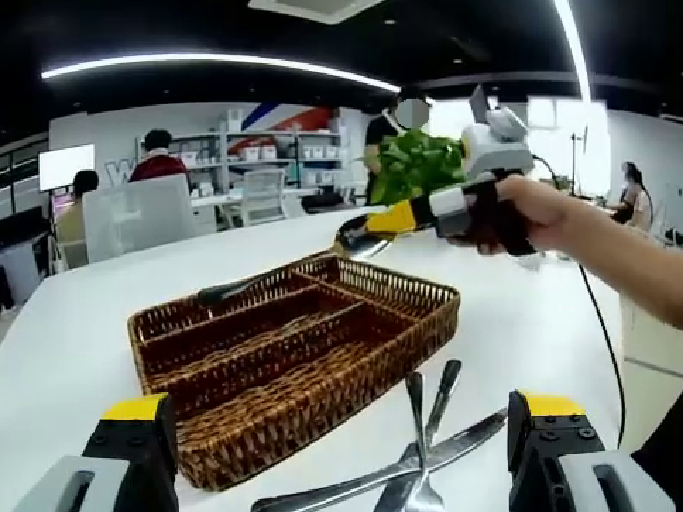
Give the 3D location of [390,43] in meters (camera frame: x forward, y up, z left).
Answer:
(2.967, 2.624, -0.625)

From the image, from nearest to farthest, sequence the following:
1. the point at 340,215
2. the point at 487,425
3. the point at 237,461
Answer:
the point at 237,461 → the point at 487,425 → the point at 340,215

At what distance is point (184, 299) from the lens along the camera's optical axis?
0.354 metres

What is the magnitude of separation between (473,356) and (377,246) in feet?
0.551

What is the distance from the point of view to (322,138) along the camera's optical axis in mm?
5097

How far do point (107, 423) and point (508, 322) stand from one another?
44.0cm

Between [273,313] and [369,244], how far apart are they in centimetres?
15.5

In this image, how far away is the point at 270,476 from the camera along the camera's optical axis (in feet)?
0.553

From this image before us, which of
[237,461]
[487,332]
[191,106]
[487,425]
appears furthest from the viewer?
[191,106]

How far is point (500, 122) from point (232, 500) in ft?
1.291

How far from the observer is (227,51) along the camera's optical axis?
108.89 inches

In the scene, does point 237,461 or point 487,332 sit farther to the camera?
point 487,332

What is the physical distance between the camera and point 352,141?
5322 millimetres

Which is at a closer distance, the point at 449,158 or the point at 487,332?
the point at 487,332

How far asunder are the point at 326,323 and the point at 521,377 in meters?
0.222

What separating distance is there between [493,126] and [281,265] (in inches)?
19.94

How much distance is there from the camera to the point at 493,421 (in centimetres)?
20.5

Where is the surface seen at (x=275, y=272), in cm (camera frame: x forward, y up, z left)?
(44.6, -2.5, 9.9)

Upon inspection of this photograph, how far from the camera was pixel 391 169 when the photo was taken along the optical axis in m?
0.756

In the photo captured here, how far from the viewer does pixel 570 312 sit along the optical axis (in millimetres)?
373

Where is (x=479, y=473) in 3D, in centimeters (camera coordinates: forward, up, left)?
(15.8, -15.6, -10.3)

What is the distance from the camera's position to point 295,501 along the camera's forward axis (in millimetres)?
148

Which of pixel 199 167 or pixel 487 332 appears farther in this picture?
pixel 199 167
